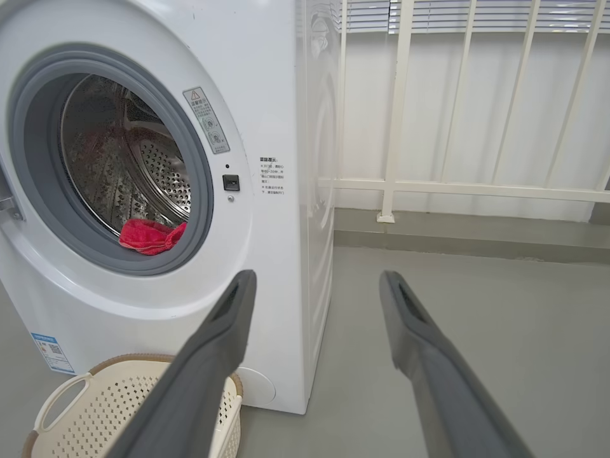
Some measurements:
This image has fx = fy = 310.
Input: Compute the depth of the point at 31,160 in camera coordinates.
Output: Somewhere near 49.9 cm.
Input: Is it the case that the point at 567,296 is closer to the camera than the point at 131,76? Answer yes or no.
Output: No
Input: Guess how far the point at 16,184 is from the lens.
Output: Somewhere near 51.4 cm.
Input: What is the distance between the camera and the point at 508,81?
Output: Depth: 120.4 cm.
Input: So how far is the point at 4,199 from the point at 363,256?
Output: Just about 106.1 cm.
